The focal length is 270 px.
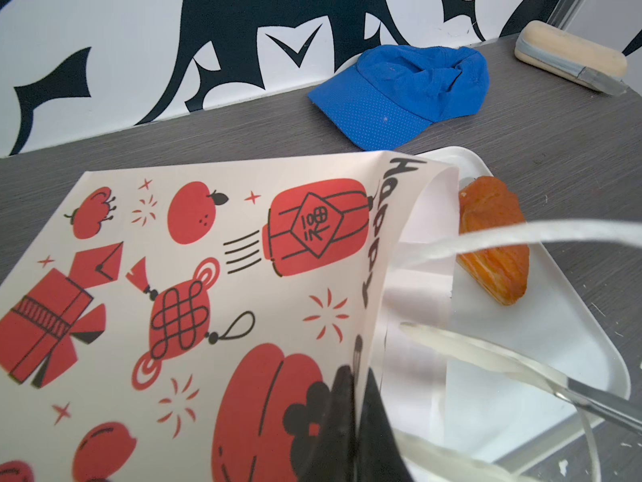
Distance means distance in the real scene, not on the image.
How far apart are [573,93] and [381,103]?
36.7 centimetres

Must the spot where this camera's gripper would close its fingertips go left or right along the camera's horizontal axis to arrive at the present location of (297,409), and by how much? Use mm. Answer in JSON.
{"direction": "left", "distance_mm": 20}

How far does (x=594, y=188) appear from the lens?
32.6 centimetres

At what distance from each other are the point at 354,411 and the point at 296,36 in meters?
0.46

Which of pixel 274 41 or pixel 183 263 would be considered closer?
pixel 183 263

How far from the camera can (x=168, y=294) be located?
17.0cm

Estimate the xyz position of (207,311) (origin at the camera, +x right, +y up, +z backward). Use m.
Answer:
(-0.061, -0.035, -0.157)

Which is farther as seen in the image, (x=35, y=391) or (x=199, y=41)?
(x=199, y=41)

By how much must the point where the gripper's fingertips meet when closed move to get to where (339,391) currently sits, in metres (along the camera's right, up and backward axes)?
(-0.005, 0.008, 0.018)

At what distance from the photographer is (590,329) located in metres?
0.25

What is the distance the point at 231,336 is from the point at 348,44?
1.502ft

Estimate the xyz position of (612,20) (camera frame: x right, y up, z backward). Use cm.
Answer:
(57.5, 40.8, -44.8)

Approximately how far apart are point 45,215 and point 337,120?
1.134 feet

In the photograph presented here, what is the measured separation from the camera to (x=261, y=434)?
0.12 metres

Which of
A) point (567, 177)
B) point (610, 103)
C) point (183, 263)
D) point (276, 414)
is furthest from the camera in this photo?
point (610, 103)

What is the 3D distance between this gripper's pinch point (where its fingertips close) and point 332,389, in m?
0.02

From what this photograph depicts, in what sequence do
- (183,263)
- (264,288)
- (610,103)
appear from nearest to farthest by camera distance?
(264,288)
(183,263)
(610,103)

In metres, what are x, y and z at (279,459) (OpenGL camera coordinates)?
(-0.016, -0.084, -0.117)

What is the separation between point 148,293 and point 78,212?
0.10m

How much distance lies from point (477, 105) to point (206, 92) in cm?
40.7

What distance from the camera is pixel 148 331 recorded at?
16.5 centimetres

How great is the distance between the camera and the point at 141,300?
0.572 ft

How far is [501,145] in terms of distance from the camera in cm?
36.3

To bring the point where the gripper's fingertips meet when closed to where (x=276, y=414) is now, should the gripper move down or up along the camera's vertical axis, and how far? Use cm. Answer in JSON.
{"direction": "down", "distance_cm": 2.4}

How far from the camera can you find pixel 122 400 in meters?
0.15

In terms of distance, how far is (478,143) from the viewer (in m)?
0.36

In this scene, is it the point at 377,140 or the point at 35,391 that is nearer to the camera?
the point at 35,391
